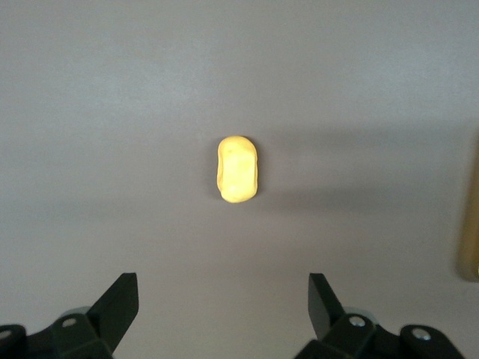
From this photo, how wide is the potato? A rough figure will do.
2 inches.
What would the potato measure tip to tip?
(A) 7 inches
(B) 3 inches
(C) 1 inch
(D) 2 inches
(B)
